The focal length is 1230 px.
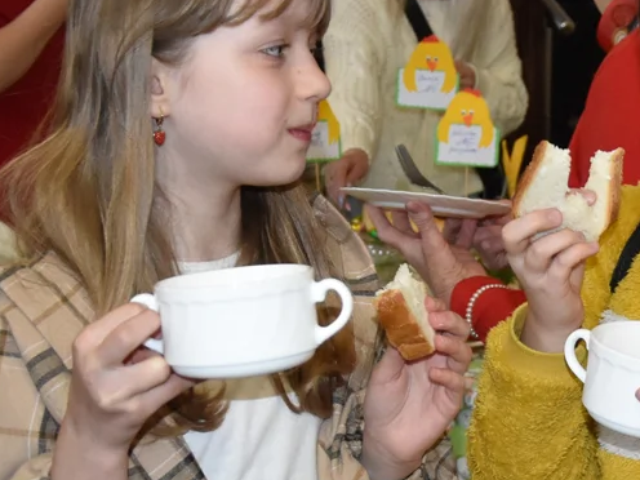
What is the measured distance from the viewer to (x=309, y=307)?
1.18m

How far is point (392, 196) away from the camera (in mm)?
2141

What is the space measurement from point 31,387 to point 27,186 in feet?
0.93

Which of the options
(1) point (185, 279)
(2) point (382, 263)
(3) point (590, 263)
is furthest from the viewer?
(2) point (382, 263)

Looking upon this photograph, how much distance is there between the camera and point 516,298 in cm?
214

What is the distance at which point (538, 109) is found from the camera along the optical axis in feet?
16.1

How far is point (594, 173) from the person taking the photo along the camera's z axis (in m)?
1.49

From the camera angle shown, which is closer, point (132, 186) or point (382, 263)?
point (132, 186)

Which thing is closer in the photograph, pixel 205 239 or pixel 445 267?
pixel 205 239

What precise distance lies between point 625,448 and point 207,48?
2.31 feet

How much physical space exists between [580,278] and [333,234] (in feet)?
1.58

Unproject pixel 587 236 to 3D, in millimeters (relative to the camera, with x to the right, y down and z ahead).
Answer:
(313, -4, 1419)

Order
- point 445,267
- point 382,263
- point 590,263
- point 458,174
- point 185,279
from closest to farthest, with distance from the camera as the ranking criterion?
1. point 185,279
2. point 590,263
3. point 445,267
4. point 382,263
5. point 458,174

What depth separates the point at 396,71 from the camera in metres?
3.64

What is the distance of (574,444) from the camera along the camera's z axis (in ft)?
4.78

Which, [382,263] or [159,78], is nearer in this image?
[159,78]

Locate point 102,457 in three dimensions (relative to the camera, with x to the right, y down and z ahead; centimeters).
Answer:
(-23, 23, 130)

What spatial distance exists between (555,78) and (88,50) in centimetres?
514

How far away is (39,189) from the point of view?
61.3 inches

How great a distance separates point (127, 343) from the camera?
117 cm

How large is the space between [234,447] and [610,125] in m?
0.84

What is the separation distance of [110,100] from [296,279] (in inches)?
20.9

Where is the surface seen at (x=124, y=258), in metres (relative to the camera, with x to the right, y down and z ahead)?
(-0.24, 0.02, 1.52)
